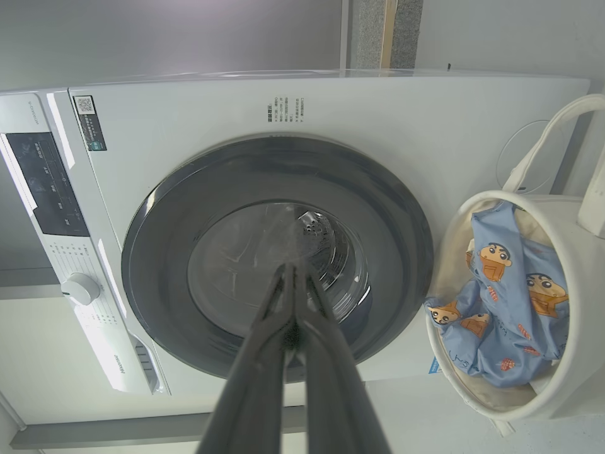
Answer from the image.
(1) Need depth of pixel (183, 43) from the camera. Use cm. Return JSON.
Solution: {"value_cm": 117.4}
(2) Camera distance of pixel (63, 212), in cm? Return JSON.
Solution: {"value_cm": 42.6}
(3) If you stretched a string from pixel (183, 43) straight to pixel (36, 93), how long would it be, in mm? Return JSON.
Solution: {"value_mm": 997}
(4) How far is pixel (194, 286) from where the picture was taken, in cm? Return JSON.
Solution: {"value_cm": 51.5}
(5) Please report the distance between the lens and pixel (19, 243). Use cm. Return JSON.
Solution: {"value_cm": 135.4}
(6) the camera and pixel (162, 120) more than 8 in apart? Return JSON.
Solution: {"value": true}
